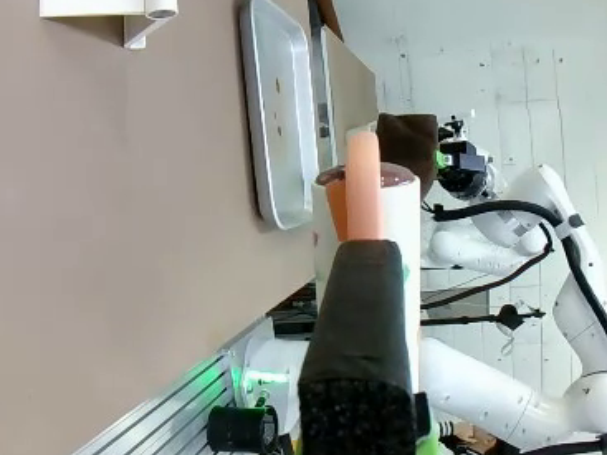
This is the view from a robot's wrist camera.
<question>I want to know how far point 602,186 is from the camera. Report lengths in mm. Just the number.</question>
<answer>3509</answer>
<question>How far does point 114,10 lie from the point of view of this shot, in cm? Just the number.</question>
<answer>43.9</answer>
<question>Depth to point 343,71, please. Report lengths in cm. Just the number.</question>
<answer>243.9</answer>
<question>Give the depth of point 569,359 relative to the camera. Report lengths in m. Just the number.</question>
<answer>3.684</answer>
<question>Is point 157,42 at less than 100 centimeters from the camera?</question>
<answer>yes</answer>
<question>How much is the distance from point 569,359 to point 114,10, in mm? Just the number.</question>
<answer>3918</answer>
